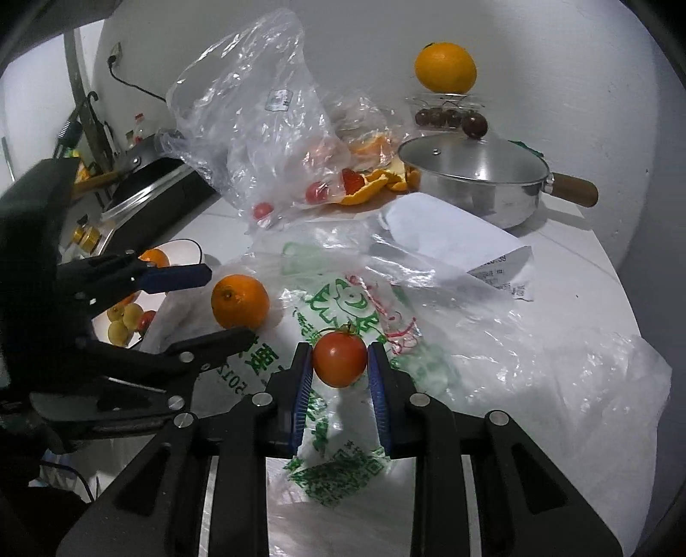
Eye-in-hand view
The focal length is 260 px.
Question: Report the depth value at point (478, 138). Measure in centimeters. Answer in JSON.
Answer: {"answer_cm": 21.1}

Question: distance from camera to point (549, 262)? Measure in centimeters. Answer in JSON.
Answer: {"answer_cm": 18.7}

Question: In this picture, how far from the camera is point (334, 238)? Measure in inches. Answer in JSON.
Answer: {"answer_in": 6.9}

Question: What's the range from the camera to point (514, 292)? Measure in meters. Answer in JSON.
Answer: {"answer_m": 0.164}

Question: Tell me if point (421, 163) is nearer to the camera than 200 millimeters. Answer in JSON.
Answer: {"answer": false}

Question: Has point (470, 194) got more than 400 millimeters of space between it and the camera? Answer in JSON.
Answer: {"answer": false}

